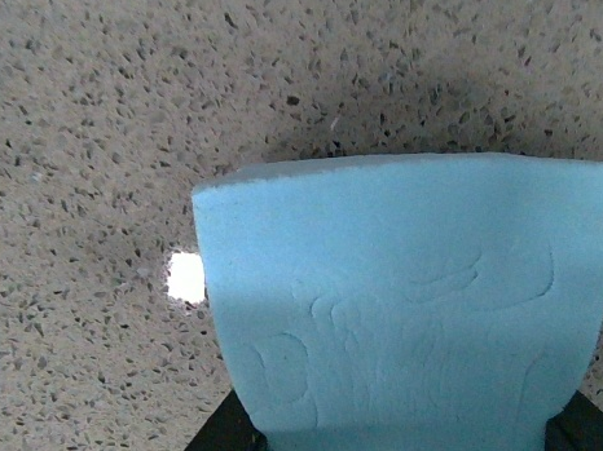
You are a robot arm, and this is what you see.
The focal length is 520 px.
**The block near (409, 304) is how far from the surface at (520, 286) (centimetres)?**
1.6

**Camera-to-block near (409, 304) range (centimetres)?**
7.0

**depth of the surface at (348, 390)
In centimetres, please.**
7.2

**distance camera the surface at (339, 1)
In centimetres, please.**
12.5

